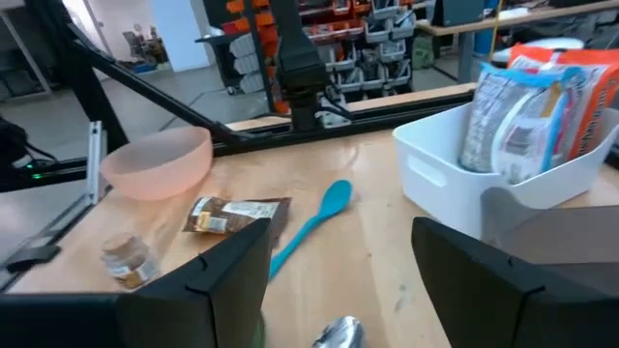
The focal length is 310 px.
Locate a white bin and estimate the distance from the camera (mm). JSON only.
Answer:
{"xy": [499, 182], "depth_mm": 258}

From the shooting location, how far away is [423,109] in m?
0.589

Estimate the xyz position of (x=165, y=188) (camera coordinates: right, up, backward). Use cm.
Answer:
(-21.8, -1.9, -47.0)

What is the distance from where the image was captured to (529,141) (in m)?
0.312

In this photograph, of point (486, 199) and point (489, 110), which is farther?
point (489, 110)

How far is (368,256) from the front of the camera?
0.311 metres

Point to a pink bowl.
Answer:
(159, 161)

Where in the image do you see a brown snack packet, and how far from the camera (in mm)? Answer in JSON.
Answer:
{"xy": [227, 215], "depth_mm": 376}

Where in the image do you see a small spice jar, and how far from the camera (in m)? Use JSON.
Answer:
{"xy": [130, 260], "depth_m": 0.309}

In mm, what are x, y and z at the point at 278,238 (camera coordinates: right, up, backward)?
(-38, -71, -360)

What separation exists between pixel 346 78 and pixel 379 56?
0.258m

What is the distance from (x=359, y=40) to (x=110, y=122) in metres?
1.864

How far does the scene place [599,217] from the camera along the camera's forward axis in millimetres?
248

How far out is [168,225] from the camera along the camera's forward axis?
1.389 feet

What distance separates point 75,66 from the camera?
1.664ft

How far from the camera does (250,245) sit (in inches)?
3.21

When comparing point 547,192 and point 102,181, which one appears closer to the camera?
point 547,192

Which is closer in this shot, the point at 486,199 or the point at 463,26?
the point at 486,199

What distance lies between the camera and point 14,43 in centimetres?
475.5

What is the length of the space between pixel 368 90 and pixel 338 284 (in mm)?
2068

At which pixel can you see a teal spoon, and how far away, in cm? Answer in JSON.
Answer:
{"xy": [314, 224], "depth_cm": 36.6}

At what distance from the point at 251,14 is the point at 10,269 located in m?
2.343
